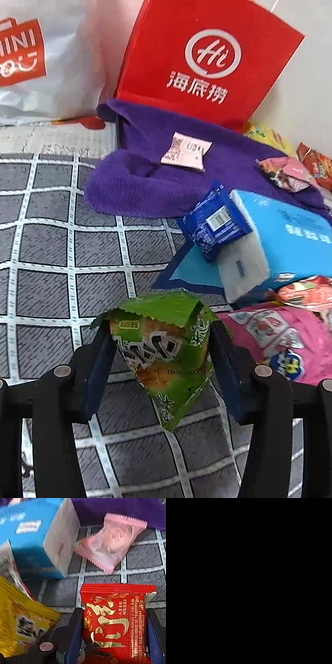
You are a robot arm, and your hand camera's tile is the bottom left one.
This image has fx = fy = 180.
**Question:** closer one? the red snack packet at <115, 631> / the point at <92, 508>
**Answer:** red snack packet at <115, 631>

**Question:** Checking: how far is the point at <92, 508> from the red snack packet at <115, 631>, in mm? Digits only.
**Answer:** 157

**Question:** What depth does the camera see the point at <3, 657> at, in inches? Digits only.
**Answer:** 3.0

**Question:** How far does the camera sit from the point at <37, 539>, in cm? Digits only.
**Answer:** 15.0

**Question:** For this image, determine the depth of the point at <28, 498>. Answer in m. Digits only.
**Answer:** 0.331

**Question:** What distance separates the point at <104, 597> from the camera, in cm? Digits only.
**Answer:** 11.3

